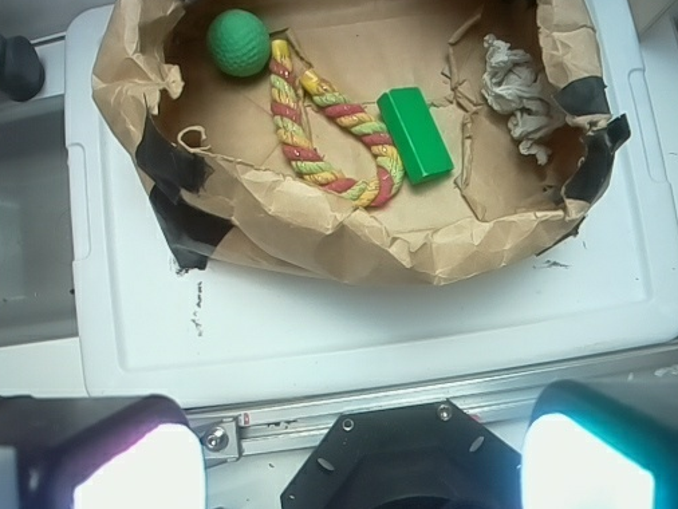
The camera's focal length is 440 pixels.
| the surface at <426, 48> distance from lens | 311 millimetres |
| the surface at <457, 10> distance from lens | 311 millimetres |
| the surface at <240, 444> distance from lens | 282 millimetres |
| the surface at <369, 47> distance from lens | 314 millimetres |
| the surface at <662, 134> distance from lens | 294 millimetres |
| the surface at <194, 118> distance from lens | 313 millimetres |
